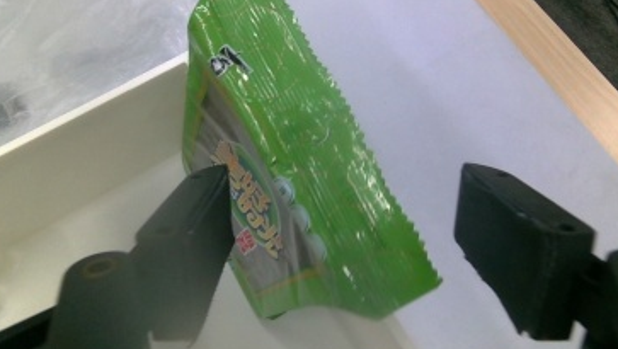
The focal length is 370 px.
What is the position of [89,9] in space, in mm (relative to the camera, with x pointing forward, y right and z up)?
(275, -166, 125)

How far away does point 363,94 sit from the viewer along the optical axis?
0.259 m

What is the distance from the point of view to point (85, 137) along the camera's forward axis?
0.181 m

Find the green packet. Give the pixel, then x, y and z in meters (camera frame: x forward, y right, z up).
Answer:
[290, 159], at (0.113, -0.006, 0.005)

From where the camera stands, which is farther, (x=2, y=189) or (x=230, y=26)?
(x=2, y=189)

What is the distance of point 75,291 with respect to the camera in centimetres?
6.1

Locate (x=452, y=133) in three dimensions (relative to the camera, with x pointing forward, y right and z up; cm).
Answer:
(25.2, 9.8, 2.8)

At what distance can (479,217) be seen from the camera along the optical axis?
0.290 feet

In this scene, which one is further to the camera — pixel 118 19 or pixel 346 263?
pixel 118 19

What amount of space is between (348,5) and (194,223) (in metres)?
0.251

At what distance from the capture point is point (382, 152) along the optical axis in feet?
0.815

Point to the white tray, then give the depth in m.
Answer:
[62,184], 0.201 m

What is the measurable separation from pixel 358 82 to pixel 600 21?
128.6cm

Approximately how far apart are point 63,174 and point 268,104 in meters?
0.142

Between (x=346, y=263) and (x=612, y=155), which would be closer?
(x=346, y=263)

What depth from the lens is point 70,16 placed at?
0.894 feet

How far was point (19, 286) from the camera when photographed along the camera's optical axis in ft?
0.720

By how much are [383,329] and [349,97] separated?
0.150 m

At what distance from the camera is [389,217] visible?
10.8 cm
